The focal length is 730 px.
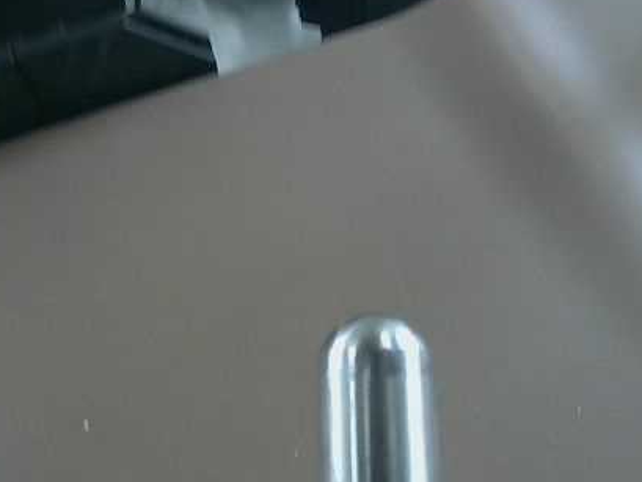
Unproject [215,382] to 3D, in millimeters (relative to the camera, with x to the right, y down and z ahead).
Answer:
(-52, 70, 364)

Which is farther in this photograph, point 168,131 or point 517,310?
point 168,131

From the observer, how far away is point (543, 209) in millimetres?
403

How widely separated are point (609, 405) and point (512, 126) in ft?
0.557

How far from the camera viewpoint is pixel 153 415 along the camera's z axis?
1.172 ft

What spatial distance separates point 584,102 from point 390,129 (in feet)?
0.390

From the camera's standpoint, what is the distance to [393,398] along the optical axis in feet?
0.454

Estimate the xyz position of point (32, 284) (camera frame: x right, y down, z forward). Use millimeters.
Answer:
(-154, 23, 393)

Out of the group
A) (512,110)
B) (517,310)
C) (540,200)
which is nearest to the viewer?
(517,310)

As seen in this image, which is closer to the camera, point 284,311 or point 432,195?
point 284,311

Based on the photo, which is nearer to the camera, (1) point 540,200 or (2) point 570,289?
(2) point 570,289

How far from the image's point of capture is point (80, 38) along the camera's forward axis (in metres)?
0.409

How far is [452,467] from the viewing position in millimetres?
340

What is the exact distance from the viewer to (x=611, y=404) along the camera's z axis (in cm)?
35.1

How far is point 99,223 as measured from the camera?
41.0 cm

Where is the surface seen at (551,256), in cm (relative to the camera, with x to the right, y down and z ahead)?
(12.4, 0.8, 38.9)

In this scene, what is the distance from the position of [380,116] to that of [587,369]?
18.5cm

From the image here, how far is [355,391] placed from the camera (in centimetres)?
13.9

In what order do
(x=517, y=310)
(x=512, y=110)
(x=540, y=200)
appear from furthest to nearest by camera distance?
(x=512, y=110) → (x=540, y=200) → (x=517, y=310)

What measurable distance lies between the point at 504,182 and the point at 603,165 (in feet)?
0.192

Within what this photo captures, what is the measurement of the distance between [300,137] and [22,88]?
0.526 feet

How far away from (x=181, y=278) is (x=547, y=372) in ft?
0.637

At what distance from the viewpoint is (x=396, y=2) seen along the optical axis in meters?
0.487
